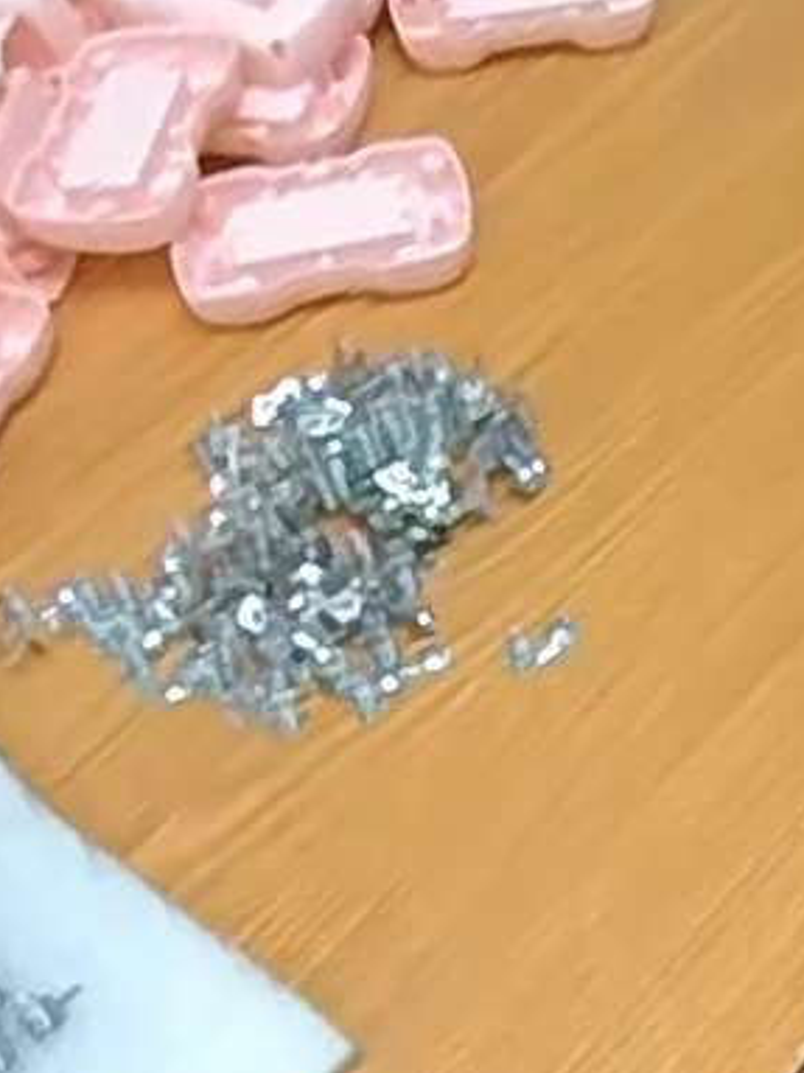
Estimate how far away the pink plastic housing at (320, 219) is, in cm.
51.2
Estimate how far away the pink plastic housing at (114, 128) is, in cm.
52.2
